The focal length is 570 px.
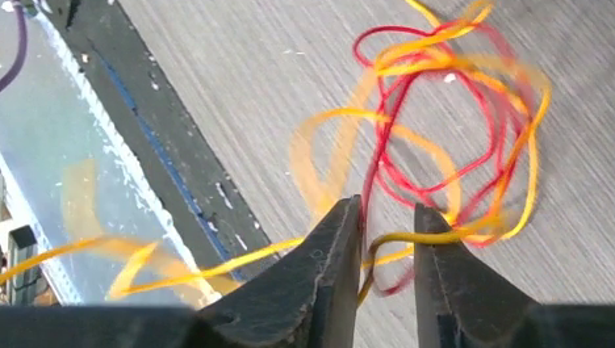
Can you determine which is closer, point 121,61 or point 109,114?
point 121,61

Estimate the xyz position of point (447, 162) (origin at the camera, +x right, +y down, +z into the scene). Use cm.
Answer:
(6.1, -0.5, 24.1)

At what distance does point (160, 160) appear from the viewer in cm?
44.8

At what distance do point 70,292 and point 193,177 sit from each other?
17.88 inches

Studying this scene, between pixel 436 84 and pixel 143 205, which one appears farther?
pixel 143 205

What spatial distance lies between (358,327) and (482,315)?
272 millimetres

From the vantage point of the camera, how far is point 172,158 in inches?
17.36

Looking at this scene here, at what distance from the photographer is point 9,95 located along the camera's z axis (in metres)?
0.693

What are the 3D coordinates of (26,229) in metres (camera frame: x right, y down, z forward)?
(-0.369, 0.073, 0.830)

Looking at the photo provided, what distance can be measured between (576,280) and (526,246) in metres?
0.024

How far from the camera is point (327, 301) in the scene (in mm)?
92

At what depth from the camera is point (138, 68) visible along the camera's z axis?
17.01 inches

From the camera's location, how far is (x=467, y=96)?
22.0cm

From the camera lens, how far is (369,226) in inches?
11.69

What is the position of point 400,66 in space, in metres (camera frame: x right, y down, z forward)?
(0.040, -0.047, 0.241)

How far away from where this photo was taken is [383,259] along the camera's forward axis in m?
0.301

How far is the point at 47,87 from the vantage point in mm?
583

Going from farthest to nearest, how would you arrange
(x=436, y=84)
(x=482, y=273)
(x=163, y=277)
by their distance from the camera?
(x=163, y=277)
(x=436, y=84)
(x=482, y=273)

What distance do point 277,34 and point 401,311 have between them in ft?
0.523

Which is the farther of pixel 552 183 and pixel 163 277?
pixel 163 277

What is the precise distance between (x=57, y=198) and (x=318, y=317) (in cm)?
66.9

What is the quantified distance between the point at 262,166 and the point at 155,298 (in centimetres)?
27.5

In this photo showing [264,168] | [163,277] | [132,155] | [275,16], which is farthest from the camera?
[163,277]
